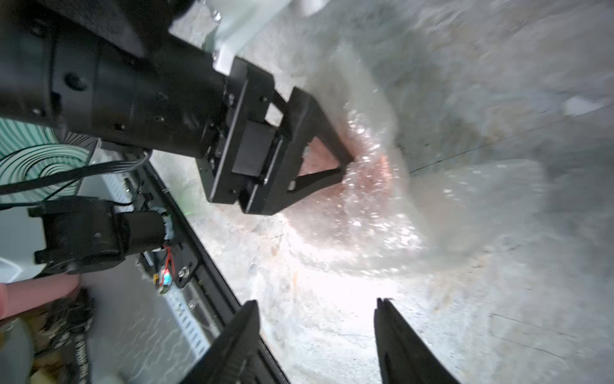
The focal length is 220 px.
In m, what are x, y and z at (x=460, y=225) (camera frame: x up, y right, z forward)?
(-0.031, 0.141, 0.205)

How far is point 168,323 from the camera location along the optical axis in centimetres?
37.3

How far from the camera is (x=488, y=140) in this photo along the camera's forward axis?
0.645 ft

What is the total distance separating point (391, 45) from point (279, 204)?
210mm

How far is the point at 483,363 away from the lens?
19.7cm

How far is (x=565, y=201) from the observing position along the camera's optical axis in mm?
175

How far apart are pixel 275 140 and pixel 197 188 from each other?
0.944 ft

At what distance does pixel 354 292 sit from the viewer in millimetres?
245

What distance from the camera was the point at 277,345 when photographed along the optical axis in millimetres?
287

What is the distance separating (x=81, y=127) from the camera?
0.09 m

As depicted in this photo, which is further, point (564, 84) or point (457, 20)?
point (457, 20)

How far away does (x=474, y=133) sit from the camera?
20.1 cm

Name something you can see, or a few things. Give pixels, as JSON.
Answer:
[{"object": "bubble wrap", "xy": [372, 206]}]

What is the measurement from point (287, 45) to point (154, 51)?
227 mm

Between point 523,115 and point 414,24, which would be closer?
point 523,115

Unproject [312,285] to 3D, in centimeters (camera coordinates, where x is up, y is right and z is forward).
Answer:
(-10.9, 0.1, 26.6)

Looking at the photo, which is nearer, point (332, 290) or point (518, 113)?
point (518, 113)

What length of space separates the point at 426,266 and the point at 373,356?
0.367 feet
